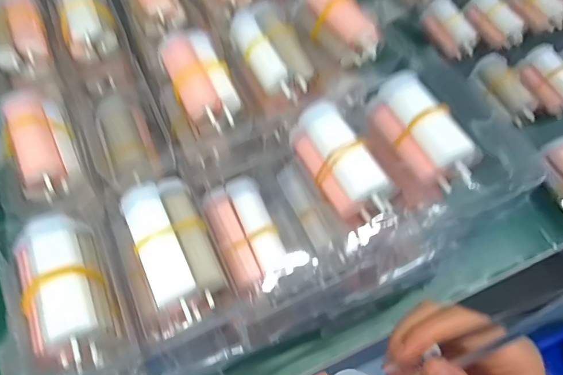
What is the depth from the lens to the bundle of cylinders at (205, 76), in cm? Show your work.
Edges: (178, 31), (221, 129)
Actual size across the line of sight: about 6.8 cm
Apparent size = sqrt((221 - 178)^2 + (129 - 31)^2) = 107 px
Focal length: about 380 px
Distance from the camera = focal length * actual size / apparent size = 380 * 6.8 / 107 = 24.1 cm
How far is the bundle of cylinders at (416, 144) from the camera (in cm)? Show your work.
Edges: (381, 84), (470, 186)
Actual size across the line of sight: about 7.6 cm
Apparent size = sqrt((470 - 381)^2 + (186 - 84)^2) = 135 px
Distance from the camera = focal length * actual size / apparent size = 380 * 7.6 / 135 = 21.4 cm
